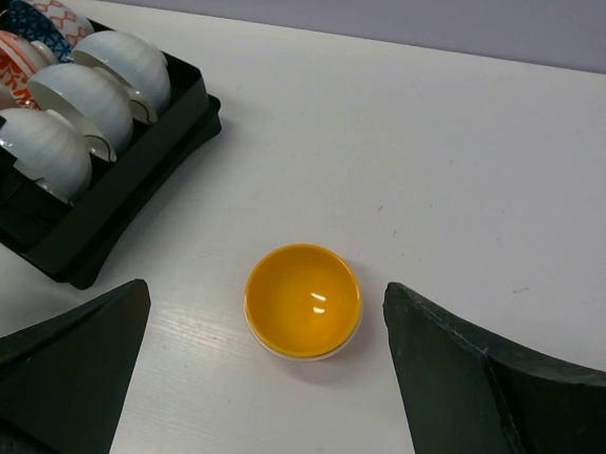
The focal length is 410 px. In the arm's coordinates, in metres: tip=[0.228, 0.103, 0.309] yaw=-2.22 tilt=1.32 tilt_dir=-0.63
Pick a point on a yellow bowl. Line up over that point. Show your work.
Yellow bowl: at (304, 304)
Spot straight below the gripper: (292, 385)
Offset right in the picture ≈ 0.012 m
Offset up in the picture ≈ 0.080 m
Picture right, in the arm's axes = (cos(yaw), sin(yaw)) = (cos(-2.22), sin(-2.22)) = (-0.605, -0.797)
Picture up, in the arm's axes = (-sin(yaw), cos(yaw)) = (0.797, -0.605)
Move = offset right · picture right + offset up · picture up = 0.012 · (-0.605, -0.797) + 0.080 · (0.797, -0.605) = (0.057, -0.058) m
Target = tip + move = (0.228, 0.103) + (0.057, -0.058) = (0.285, 0.045) m
Distance to move = √(0.057² + (-0.058)²) = 0.081 m
Already lined up (within 0.02 m)? 0.081 ≥ 0.02, so no
